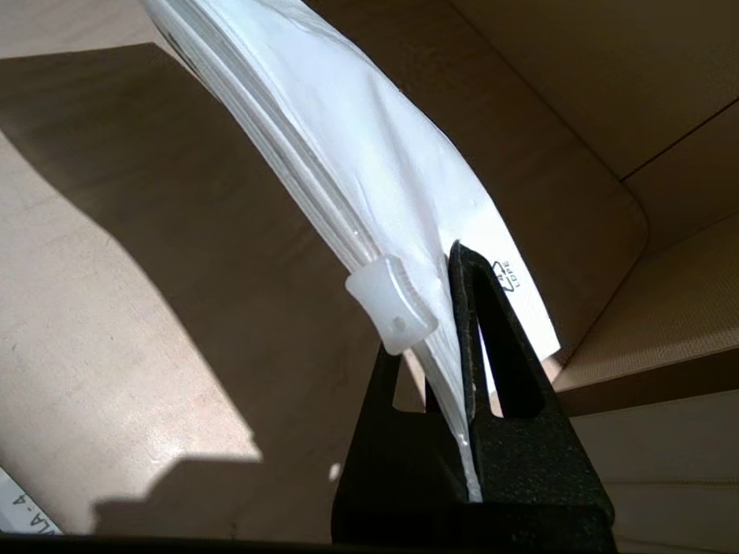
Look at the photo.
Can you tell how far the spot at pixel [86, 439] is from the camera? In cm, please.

20.2 cm

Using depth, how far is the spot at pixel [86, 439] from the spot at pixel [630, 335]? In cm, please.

24.4 cm

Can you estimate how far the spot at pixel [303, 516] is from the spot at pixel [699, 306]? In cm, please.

19.3 cm

